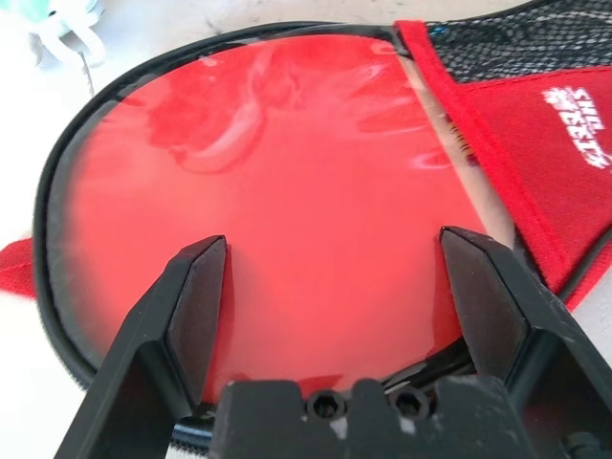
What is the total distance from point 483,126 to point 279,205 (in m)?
0.08

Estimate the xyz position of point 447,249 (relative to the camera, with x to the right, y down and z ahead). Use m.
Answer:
(0.043, 0.005, 0.115)

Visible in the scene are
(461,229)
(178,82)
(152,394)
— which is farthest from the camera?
(178,82)

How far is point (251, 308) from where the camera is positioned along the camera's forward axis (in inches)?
4.69

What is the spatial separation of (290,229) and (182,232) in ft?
0.13

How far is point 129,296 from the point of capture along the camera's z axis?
0.12 meters

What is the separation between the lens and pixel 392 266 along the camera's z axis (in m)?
0.12

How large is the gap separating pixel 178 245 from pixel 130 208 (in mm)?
26

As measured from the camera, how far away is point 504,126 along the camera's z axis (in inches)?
5.68

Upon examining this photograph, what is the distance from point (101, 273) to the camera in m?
0.13

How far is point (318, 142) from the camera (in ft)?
0.49

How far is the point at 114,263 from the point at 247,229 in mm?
47

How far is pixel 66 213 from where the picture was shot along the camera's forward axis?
5.46 inches

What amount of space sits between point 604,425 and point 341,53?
0.16 metres

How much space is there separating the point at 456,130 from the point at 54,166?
16.0 cm

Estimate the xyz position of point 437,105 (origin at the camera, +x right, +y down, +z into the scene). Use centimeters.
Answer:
(5.3, -5.1, 15.1)

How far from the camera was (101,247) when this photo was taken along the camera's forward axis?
0.13 m

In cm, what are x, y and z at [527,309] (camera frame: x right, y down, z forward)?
(4.4, 1.5, 7.3)

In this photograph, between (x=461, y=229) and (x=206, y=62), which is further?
(x=206, y=62)

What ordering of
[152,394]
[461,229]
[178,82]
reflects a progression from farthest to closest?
[178,82], [461,229], [152,394]

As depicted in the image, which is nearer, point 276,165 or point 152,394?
point 152,394

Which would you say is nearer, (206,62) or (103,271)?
(103,271)

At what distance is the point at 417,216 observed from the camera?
132 millimetres
